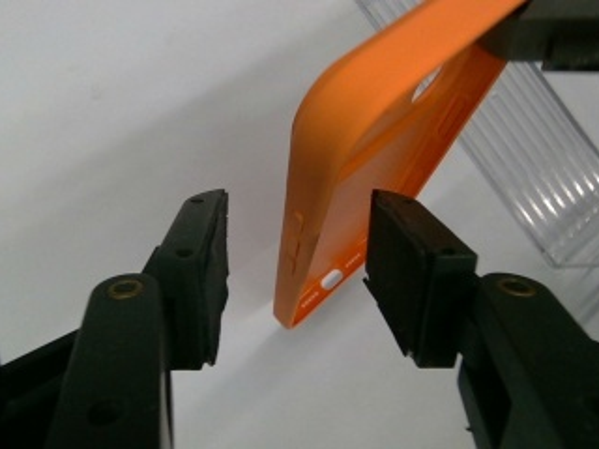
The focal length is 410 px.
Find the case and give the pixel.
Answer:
(364, 141)

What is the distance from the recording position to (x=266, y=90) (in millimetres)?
254

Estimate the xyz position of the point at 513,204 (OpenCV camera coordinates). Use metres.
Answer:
(0.145, -0.013, 0.285)

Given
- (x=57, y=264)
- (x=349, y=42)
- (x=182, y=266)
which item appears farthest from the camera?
(x=349, y=42)

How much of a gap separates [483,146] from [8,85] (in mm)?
297

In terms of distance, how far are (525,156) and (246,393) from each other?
245 millimetres

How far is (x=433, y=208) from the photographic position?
271 mm

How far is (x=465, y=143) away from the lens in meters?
0.28

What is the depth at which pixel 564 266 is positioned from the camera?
0.29m

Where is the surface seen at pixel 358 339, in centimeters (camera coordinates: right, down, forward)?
(3.4, 6.8, 24.3)

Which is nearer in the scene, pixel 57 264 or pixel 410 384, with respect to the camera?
pixel 57 264

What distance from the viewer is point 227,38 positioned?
252 mm

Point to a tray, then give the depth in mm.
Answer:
[571,188], 299 mm

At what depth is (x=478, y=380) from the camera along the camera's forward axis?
74mm

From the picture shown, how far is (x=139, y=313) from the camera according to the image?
6.7 cm

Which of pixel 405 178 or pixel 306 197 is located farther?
pixel 405 178

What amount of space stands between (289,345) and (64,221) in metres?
0.14

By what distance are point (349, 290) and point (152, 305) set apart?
188 mm

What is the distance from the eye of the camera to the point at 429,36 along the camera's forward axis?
7.8 cm
